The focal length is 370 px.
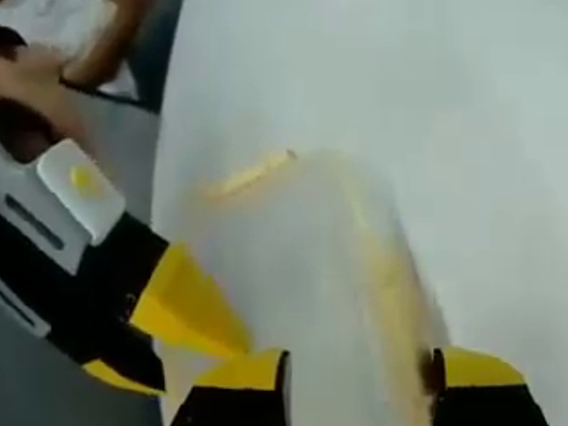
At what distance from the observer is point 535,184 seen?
0.166 meters

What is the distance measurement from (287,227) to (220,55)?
8.66 inches

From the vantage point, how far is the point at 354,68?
0.259 m

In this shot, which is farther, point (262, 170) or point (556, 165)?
point (262, 170)

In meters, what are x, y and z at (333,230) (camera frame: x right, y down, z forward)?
(0.030, 0.011, 0.226)

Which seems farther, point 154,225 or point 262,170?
point 154,225

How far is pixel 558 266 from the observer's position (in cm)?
14.8

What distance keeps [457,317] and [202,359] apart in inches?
6.78

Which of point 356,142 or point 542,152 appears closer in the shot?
point 542,152

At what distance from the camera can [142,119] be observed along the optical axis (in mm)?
380

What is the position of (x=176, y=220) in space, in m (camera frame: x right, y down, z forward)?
(-0.093, 0.007, 0.312)

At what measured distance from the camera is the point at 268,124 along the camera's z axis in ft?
0.944

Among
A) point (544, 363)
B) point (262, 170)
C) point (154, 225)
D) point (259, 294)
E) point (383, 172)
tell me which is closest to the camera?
point (544, 363)

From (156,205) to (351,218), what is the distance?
0.195m

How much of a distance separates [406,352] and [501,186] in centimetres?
10.3

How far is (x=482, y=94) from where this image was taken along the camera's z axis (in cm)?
19.8

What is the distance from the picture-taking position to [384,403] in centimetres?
17.6

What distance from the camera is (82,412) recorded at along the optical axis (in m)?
0.234

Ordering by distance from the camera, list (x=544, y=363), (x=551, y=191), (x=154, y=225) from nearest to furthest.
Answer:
1. (x=544, y=363)
2. (x=551, y=191)
3. (x=154, y=225)

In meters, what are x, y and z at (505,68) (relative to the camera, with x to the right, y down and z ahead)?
(0.137, -0.091, 0.193)

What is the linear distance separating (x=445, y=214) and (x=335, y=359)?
0.102 meters

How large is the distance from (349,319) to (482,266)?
78mm

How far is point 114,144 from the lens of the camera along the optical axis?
1.154 ft
